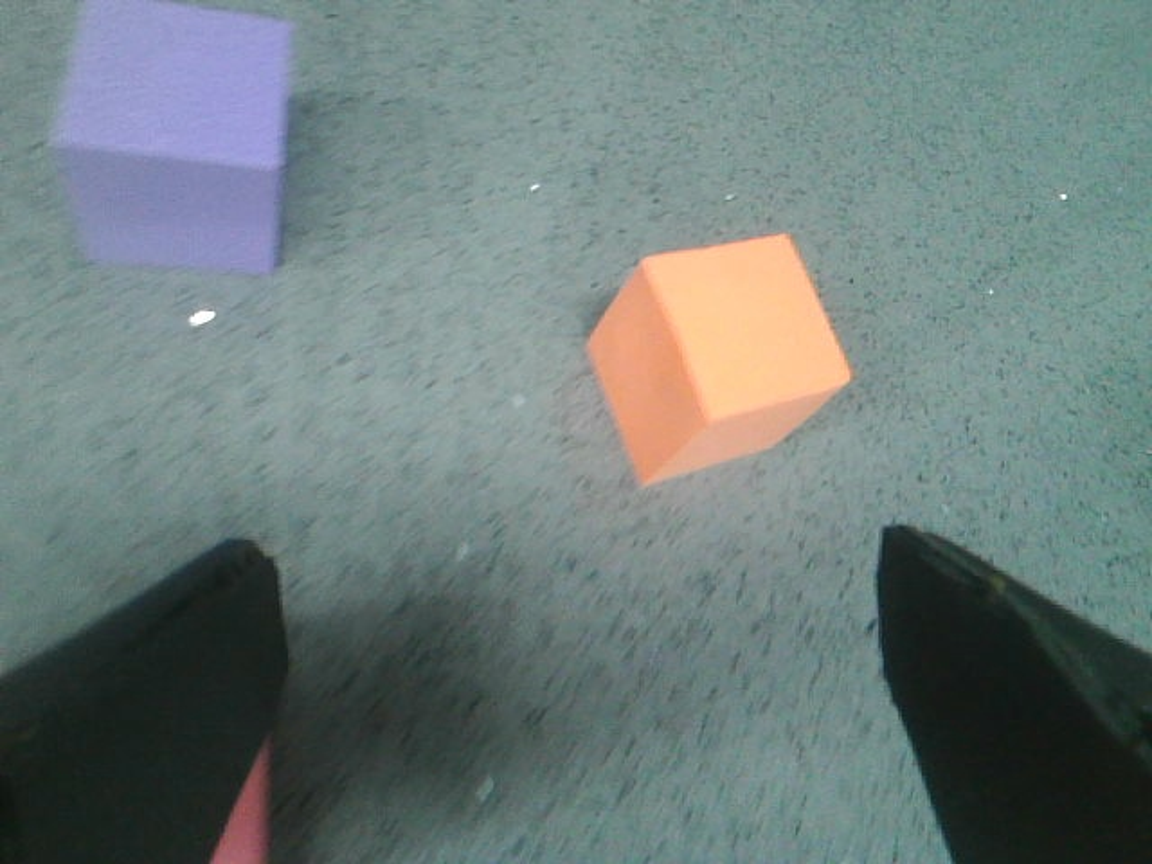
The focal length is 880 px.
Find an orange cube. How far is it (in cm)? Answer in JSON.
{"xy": [713, 351], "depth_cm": 28.2}
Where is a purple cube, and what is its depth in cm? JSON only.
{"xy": [170, 134], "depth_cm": 25.7}
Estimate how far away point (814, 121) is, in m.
0.437
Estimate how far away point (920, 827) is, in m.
0.297
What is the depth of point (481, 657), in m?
0.279
